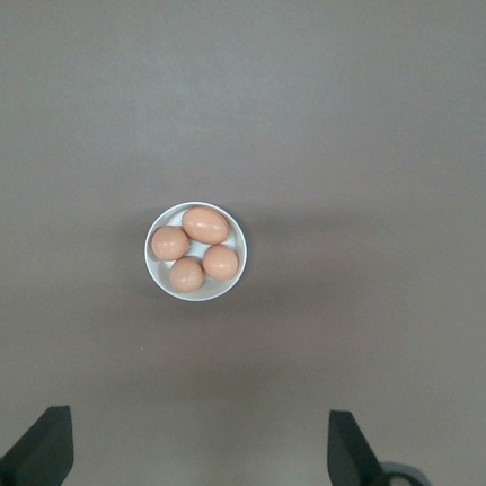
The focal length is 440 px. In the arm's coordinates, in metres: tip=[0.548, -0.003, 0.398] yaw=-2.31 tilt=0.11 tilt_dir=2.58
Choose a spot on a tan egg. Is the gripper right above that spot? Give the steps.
Tan egg: pixel (205, 226)
Where the gripper would land: (214, 243)
Gap right in the image ≈ -0.010 m
Gap up in the image ≈ 0.024 m
Image right, in the arm's axes = (cos(yaw), sin(yaw)) = (cos(-2.31), sin(-2.31)) = (-0.674, -0.739)
Image up, in the arm's axes = (-sin(yaw), cos(yaw)) = (0.739, -0.674)
Move = gap right * image right + gap up * image up = -0.010 * (-0.674, -0.739) + 0.024 * (0.739, -0.674) = (0.024, -0.009) m
New position = tip + move = (0.548, -0.003) + (0.024, -0.009) = (0.572, -0.012) m
Length of the move = sqrt(0.024^2 + (-0.009)^2) = 0.026 m
Lined up (within 0.02 m)? 0.026 >= 0.02, so no
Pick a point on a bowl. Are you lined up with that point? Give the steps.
Bowl: pixel (213, 288)
Where the gripper would land: (214, 243)
Gap right in the image ≈ -0.002 m
Gap up in the image ≈ -0.053 m
Image right, in the arm's axes = (cos(yaw), sin(yaw)) = (cos(-2.31), sin(-2.31)) = (-0.674, -0.739)
Image up, in the arm's axes = (-sin(yaw), cos(yaw)) = (0.739, -0.674)
Move = gap right * image right + gap up * image up = -0.002 * (-0.674, -0.739) + (-0.053) * (0.739, -0.674) = (-0.038, 0.037) m
New position = tip + move = (0.548, -0.003) + (-0.038, 0.037) = (0.510, 0.034) m
Length of the move = sqrt((-0.038)^2 + 0.037^2) = 0.053 m
Lined up (within 0.02 m)? 0.053 >= 0.02, so no
